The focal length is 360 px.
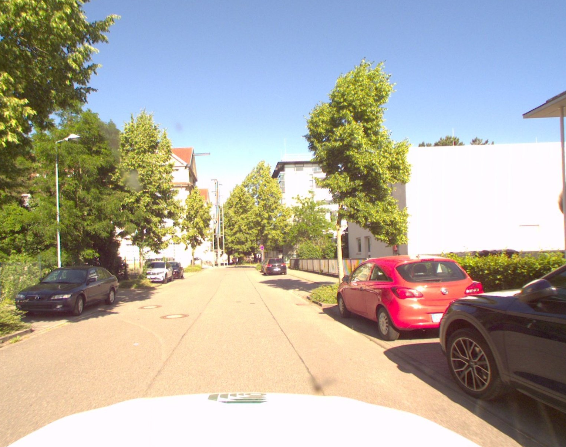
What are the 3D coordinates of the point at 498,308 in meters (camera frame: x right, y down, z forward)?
(2.00, 0.81, 3.67)

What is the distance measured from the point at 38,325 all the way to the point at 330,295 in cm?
838

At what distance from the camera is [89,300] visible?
1050 cm

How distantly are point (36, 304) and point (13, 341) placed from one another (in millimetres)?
2874

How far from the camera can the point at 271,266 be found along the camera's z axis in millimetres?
29936

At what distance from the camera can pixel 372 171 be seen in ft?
39.1

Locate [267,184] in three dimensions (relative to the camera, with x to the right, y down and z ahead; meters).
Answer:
(-2.23, -4.68, 44.87)

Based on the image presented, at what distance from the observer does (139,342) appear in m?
6.24

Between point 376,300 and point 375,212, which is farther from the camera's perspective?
point 375,212

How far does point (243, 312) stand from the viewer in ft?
31.6

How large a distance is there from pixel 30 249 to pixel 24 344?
44.3 feet

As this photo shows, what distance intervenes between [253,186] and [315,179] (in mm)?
33240

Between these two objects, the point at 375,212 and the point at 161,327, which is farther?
the point at 375,212

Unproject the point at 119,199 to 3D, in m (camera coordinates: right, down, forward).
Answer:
(-8.29, -1.22, 17.24)

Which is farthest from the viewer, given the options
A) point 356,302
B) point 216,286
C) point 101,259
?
point 101,259

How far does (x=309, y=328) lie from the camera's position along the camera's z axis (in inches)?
297

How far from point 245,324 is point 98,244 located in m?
17.2

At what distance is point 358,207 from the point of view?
12200 mm

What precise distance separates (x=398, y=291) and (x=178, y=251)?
216ft

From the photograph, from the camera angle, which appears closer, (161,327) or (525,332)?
(525,332)

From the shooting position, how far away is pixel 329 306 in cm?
1082

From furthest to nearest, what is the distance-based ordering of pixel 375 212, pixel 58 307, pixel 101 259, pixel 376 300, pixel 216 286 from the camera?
pixel 101 259 → pixel 216 286 → pixel 375 212 → pixel 58 307 → pixel 376 300

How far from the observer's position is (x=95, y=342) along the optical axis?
6.33m
